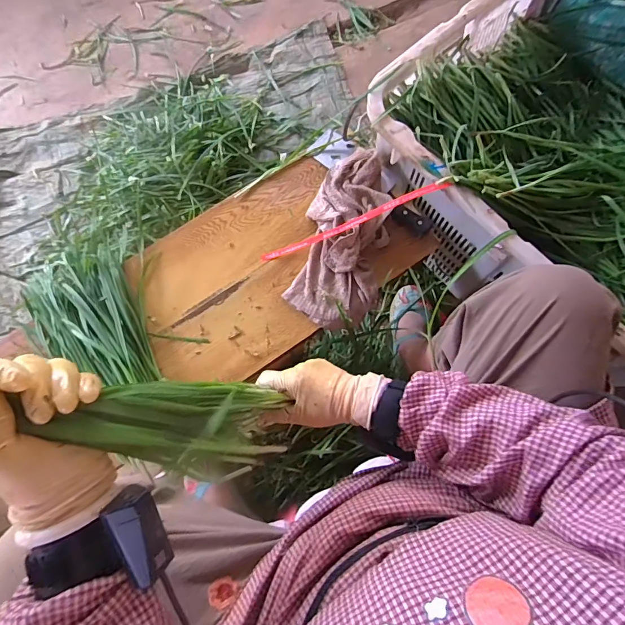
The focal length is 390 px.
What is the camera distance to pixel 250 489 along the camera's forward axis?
803mm

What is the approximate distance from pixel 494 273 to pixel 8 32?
4.954 ft

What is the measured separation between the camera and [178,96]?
105.3 cm

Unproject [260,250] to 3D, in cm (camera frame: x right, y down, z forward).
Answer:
(-9.3, -11.1, 69.7)

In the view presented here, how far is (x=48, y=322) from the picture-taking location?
661 millimetres

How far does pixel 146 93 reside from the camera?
1.07m

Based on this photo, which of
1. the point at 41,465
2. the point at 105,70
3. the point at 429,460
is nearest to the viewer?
the point at 41,465

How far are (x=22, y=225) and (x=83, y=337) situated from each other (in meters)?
0.56

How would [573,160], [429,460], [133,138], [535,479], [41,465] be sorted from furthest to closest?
[133,138] → [573,160] → [429,460] → [535,479] → [41,465]

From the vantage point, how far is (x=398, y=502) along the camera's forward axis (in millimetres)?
383

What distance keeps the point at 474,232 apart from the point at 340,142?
0.31 meters

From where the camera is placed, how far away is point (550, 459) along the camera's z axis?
0.34 m

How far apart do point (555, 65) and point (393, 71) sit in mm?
356

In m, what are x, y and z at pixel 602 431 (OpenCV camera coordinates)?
(0.247, 0.101, 0.332)

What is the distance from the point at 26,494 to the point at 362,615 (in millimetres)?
247

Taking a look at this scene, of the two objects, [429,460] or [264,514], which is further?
[264,514]

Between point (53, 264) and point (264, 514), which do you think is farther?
point (264, 514)

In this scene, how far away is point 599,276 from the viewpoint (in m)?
0.62

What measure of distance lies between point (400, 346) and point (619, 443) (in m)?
0.49

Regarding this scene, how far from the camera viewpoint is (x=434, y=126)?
0.65 m

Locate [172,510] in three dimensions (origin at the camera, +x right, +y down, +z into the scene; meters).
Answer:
(-0.176, 0.250, 0.492)

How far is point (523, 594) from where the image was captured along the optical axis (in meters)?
0.24
